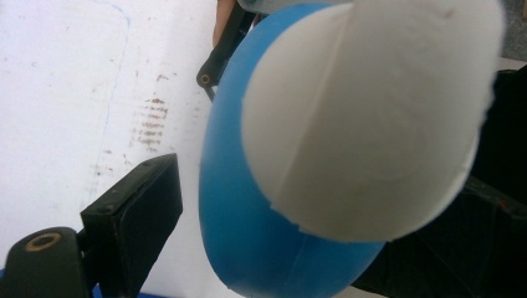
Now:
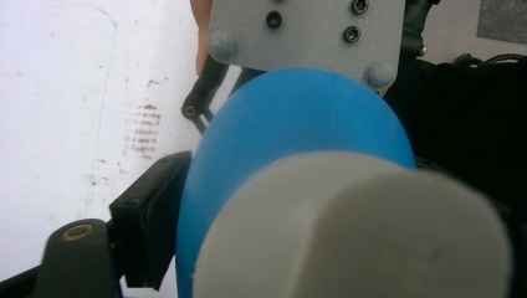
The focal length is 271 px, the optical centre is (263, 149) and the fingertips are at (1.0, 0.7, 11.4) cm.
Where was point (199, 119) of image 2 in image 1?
[211, 90]
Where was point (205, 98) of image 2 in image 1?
[220, 69]
